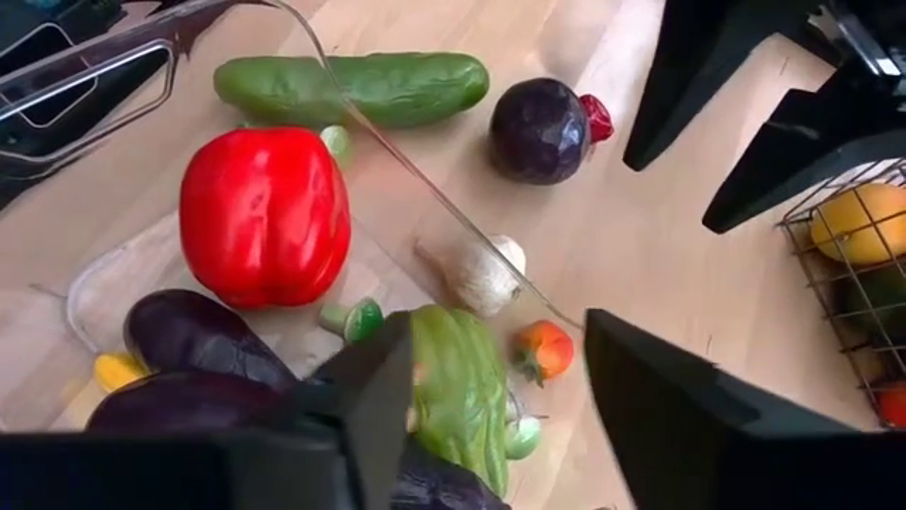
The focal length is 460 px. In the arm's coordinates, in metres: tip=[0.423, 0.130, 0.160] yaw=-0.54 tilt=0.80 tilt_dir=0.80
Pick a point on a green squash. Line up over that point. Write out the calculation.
Green squash: at (460, 390)
Where the gripper would land: (422, 389)
Offset right in the picture ~ 0.017 m
Offset up in the picture ~ 0.001 m
Picture right, in the arm's axes = (cos(yaw), sin(yaw)) = (cos(-0.54), sin(-0.54)) = (0.858, -0.514)
Picture up, in the arm's axes = (-sin(yaw), cos(yaw)) = (0.514, 0.858)
Move = offset right * picture right + offset up * picture up = 0.017 * (0.858, -0.514) + 0.001 * (0.514, 0.858) = (0.015, -0.008) m
Target = tip + move = (0.423, 0.130) + (0.015, -0.008) = (0.438, 0.122) m
Distance to move = sqrt(0.015**2 + (-0.008)**2) = 0.017 m
Lined up before moving (within 0.02 m)? 0.017 < 0.02, so yes
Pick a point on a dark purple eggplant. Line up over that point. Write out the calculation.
Dark purple eggplant: at (187, 333)
Where the gripper would land: (422, 389)
Offset right in the picture ~ -0.102 m
Offset up in the picture ~ 0.022 m
Picture right, in the arm's axes = (cos(yaw), sin(yaw)) = (cos(-0.54), sin(-0.54)) = (0.858, -0.514)
Picture up, in the arm's axes = (-sin(yaw), cos(yaw)) = (0.514, 0.858)
Move = offset right * picture right + offset up * picture up = -0.102 * (0.858, -0.514) + 0.022 * (0.514, 0.858) = (-0.076, 0.071) m
Target = tip + move = (0.423, 0.130) + (-0.076, 0.071) = (0.347, 0.201) m
Distance to move = sqrt((-0.076)**2 + 0.071**2) = 0.104 m
Lined up before moving (within 0.02 m)? 0.104 >= 0.02, so no
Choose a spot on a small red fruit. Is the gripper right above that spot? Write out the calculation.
Small red fruit: at (542, 340)
Where the gripper would land: (422, 389)
Offset right in the picture ~ 0.071 m
Offset up in the picture ~ 0.032 m
Picture right, in the arm's axes = (cos(yaw), sin(yaw)) = (cos(-0.54), sin(-0.54)) = (0.858, -0.514)
Picture up, in the arm's axes = (-sin(yaw), cos(yaw)) = (0.514, 0.858)
Move = offset right * picture right + offset up * picture up = 0.071 * (0.858, -0.514) + 0.032 * (0.514, 0.858) = (0.077, -0.009) m
Target = tip + move = (0.423, 0.130) + (0.077, -0.009) = (0.500, 0.121) m
Distance to move = sqrt(0.077**2 + (-0.009)**2) = 0.078 m
Lined up (within 0.02 m)? 0.078 >= 0.02, so no
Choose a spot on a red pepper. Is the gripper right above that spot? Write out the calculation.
Red pepper: at (265, 228)
Where the gripper would land: (422, 389)
Offset right in the picture ~ -0.073 m
Offset up in the picture ~ 0.063 m
Picture right, in the arm's axes = (cos(yaw), sin(yaw)) = (cos(-0.54), sin(-0.54)) = (0.858, -0.514)
Picture up, in the arm's axes = (-sin(yaw), cos(yaw)) = (0.514, 0.858)
Move = offset right * picture right + offset up * picture up = -0.073 * (0.858, -0.514) + 0.063 * (0.514, 0.858) = (-0.030, 0.092) m
Target = tip + move = (0.423, 0.130) + (-0.030, 0.092) = (0.393, 0.222) m
Distance to move = sqrt((-0.030)**2 + 0.092**2) = 0.097 m
Lined up (within 0.02 m)? 0.097 >= 0.02, so no
